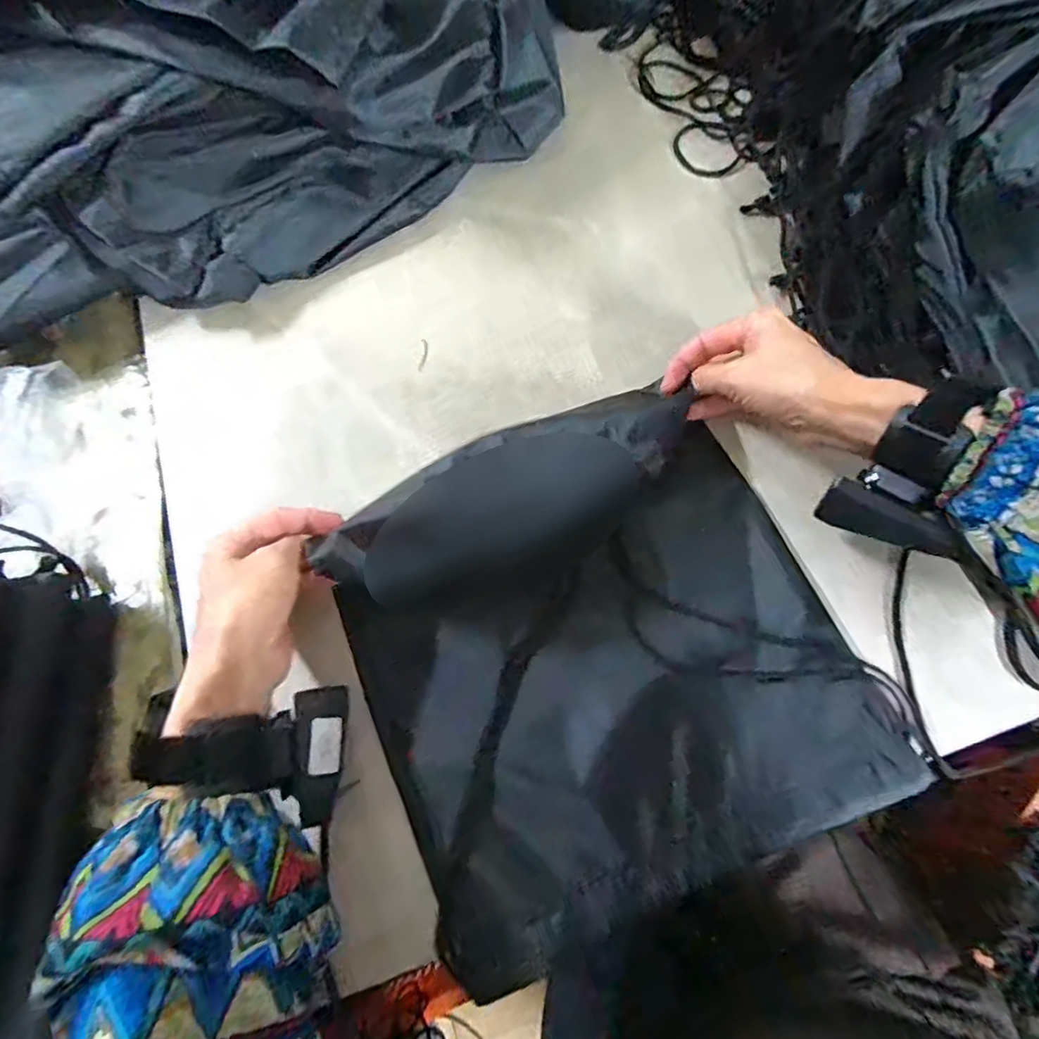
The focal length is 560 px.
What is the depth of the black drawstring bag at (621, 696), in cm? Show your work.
Opposite edges: (433, 939), (896, 708)
Physical span ≈ 31.7 cm
Span in pixels = √((896 − 433)² + (939 − 708)²) = 517 px
Distance = focal length × physical span / span in pixels = 560 × 31.7 / 517 = 34.3 cm
